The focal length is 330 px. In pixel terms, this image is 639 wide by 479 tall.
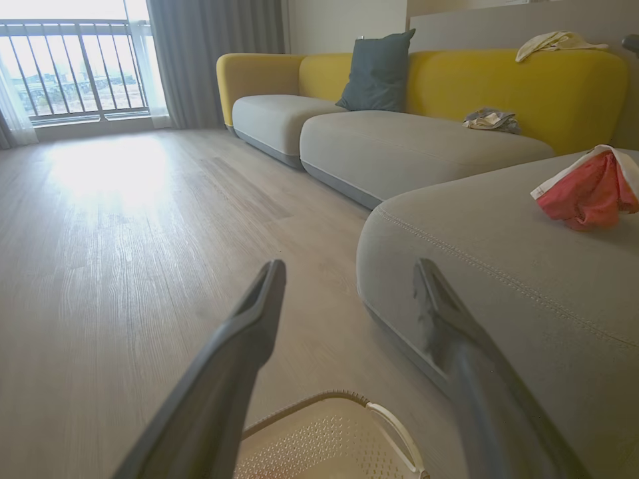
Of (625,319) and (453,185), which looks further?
(453,185)

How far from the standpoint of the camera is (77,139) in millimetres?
3008

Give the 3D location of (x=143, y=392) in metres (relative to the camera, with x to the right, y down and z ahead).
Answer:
(-0.357, 0.313, 0.708)

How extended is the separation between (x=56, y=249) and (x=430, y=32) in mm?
2076

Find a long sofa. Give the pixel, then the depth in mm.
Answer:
(401, 140), 1139 mm

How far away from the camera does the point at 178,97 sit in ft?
10.533

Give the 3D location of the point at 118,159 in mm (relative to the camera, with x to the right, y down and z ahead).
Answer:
(-1355, -546, 2341)

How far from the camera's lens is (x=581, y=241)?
43.2cm

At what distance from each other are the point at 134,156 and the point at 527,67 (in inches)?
95.88

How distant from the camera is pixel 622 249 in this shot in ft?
1.336

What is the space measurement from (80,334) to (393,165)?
3.391ft

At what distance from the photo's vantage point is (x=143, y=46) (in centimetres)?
304.7

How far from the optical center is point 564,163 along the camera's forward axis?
758 millimetres

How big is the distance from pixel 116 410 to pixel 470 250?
2.387ft

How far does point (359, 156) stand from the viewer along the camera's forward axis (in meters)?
1.320

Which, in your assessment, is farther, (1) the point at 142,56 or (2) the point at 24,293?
(1) the point at 142,56

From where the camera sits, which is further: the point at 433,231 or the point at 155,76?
the point at 155,76

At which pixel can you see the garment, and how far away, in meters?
(590, 190), 0.431 meters

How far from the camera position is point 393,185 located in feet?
3.864

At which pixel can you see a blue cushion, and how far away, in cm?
[377, 70], 172.8 cm
